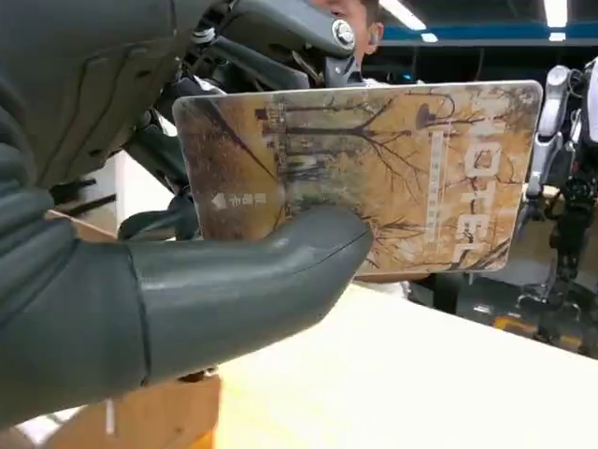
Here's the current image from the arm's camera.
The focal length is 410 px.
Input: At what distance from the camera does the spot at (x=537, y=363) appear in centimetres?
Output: 39.2 centimetres
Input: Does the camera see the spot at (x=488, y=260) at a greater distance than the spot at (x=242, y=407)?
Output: nope
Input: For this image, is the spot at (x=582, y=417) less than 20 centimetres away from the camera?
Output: nope
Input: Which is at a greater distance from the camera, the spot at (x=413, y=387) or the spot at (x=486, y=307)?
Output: the spot at (x=486, y=307)
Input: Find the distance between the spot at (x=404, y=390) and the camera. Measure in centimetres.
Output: 34.0 centimetres
